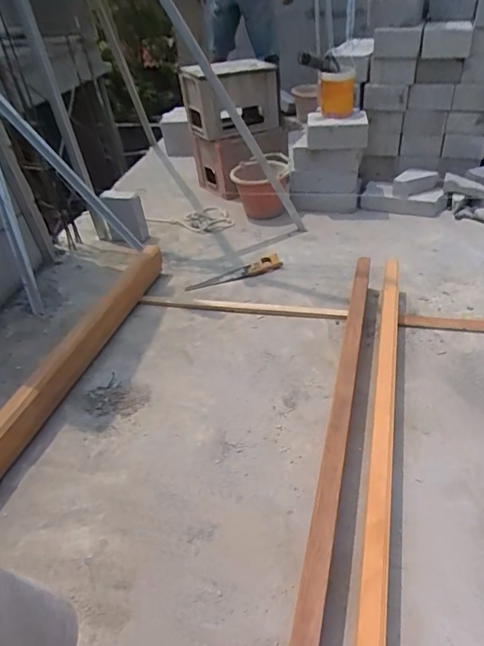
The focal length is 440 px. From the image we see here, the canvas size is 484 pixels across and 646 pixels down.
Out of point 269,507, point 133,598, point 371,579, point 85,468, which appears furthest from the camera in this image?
point 85,468

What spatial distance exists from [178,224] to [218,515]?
1665 millimetres

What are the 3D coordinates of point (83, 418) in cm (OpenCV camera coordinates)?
(-44.5, 29.6, 132.8)

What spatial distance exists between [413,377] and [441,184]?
1.329 metres

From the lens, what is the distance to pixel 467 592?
2.490 feet

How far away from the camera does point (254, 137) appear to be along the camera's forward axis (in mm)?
2577

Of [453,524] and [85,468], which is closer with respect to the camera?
[453,524]

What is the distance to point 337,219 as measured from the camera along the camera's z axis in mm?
2356

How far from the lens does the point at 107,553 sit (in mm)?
964

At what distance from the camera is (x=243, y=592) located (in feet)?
2.760

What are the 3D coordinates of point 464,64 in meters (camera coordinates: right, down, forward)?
(1.013, -1.113, 2.091)

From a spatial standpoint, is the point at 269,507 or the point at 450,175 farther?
the point at 450,175

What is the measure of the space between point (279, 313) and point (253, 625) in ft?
3.541

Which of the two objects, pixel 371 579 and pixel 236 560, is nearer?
pixel 371 579

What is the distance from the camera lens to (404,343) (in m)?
1.438

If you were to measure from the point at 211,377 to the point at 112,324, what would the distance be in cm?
41.1

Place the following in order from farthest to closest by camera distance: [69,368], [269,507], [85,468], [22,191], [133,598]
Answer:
[22,191]
[69,368]
[85,468]
[269,507]
[133,598]

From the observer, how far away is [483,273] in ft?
5.689

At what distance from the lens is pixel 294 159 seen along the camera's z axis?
2.280 metres

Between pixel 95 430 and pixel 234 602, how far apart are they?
2.141 feet

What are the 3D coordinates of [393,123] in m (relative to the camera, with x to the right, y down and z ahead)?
(0.762, -0.928, 2.275)

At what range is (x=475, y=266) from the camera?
5.819ft

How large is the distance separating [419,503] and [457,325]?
761 mm
